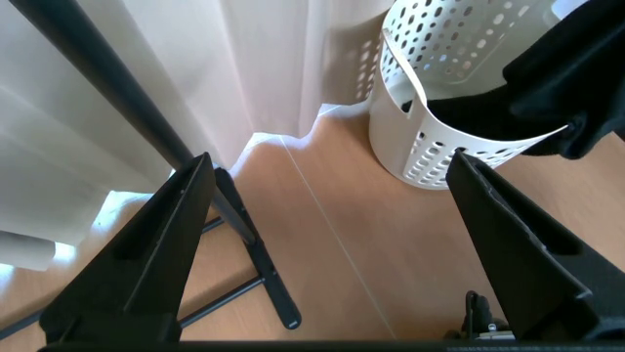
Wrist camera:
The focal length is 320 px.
(1) Say the depth of the spot at pixel (548, 165). Use a full sentence.
Solution: The spot at pixel (548, 165) is at a depth of 84.0 centimeters.
(2) What's the straight distance from the spot at pixel (296, 135) over to the spot at pixel (295, 111)? Use a full sentence.
Solution: A straight line from the spot at pixel (296, 135) to the spot at pixel (295, 111) would be 10.8 centimeters long.
(3) In terms of depth, which comes first from the camera: the spot at pixel (20, 136) or the spot at pixel (350, 103)? Use a full sentence.
Solution: Looking at the spot at pixel (20, 136) and the spot at pixel (350, 103), the camera sits closer to the spot at pixel (20, 136).
(4) I'd like to know which is nearer the camera: the spot at pixel (295, 111) or the spot at pixel (378, 162). Use a full sentence.
Solution: From the camera's viewpoint, the closer of the spot at pixel (295, 111) and the spot at pixel (378, 162) is the spot at pixel (295, 111).
(5) Distance of the spot at pixel (24, 326) from the lens? Use a full sentence.
Solution: The depth of the spot at pixel (24, 326) is 68.8 centimeters.
(6) 100 centimeters — is the spot at pixel (296, 135) closer than that to the camera? (yes/no)
Solution: Yes.
(7) Compute the norm of the vector from the spot at pixel (20, 136) to the spot at pixel (350, 103). Use a full sentence.
Solution: Between the spot at pixel (20, 136) and the spot at pixel (350, 103), the distance is 68.6 centimeters.
